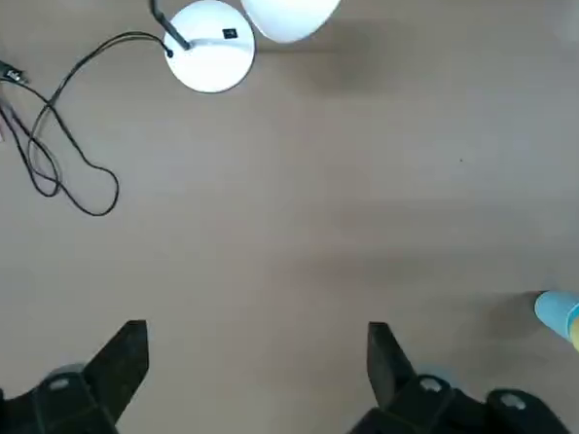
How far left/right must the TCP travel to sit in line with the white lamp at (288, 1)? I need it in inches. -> About 0.5 inches right, I think.
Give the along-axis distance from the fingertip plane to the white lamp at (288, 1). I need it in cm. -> Roughly 18.2 centimetres ahead of the tips.
